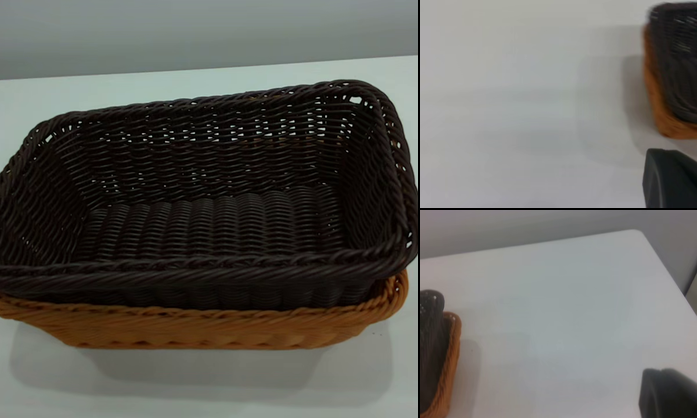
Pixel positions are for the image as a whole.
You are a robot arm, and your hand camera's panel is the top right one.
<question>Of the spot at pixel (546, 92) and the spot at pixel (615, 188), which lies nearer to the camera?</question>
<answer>spot at pixel (615, 188)</answer>
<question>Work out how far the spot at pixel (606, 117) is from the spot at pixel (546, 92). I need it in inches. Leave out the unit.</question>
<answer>4.1</answer>
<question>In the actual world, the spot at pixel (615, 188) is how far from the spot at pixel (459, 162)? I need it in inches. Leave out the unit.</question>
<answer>8.7</answer>
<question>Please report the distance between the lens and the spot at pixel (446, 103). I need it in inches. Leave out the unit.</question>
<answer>16.9</answer>
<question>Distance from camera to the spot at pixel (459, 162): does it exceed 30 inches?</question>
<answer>no</answer>
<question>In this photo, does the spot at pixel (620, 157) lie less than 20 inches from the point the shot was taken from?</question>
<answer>yes</answer>
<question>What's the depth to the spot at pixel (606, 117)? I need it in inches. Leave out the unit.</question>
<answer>17.0</answer>
